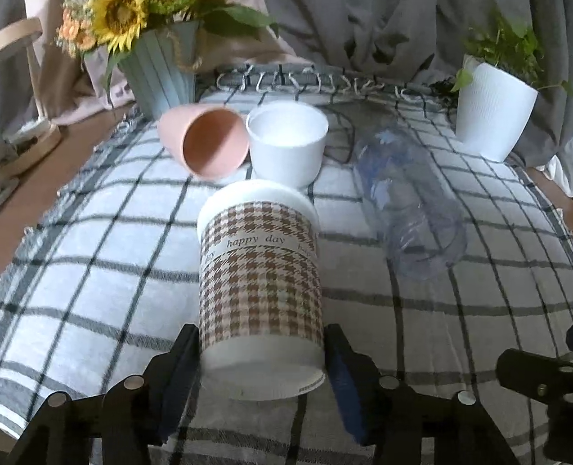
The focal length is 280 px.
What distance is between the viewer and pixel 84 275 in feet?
0.58

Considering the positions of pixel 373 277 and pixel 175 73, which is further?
pixel 175 73

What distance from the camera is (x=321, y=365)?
0.304 feet

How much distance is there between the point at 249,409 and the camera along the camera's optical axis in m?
0.12

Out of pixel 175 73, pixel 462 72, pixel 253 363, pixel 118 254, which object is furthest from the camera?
pixel 175 73

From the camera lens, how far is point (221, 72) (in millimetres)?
466

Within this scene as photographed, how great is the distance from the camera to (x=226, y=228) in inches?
4.59

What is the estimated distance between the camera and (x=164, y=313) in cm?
16.0

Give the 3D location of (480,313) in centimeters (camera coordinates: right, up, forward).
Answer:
(14.8, -5.6, 16.4)

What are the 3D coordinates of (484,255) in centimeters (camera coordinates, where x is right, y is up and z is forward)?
(18.3, -1.6, 20.5)

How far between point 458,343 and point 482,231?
137 millimetres

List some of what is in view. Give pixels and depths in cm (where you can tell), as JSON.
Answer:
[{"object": "sunflower pot", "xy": [160, 67], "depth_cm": 32.8}, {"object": "pink cup", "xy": [205, 143], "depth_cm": 26.6}, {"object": "white planter", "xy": [493, 108]}, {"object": "desk", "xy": [93, 126], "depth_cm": 43.3}, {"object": "upright white cup", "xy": [286, 143]}, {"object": "checked cloth", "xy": [84, 269], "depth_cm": 18.0}]

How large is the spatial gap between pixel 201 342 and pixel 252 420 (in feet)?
0.20

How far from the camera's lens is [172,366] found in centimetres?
7.4

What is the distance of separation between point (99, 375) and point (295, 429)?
0.400 ft

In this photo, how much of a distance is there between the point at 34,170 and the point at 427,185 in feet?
1.84

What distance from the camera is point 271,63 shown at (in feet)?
1.57

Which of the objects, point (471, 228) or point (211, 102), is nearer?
point (471, 228)
